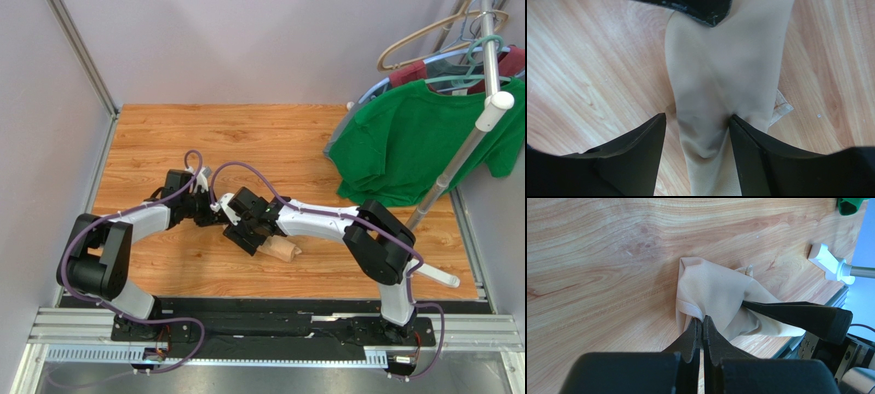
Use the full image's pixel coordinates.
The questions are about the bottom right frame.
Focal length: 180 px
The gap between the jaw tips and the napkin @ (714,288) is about 0.037 metres.
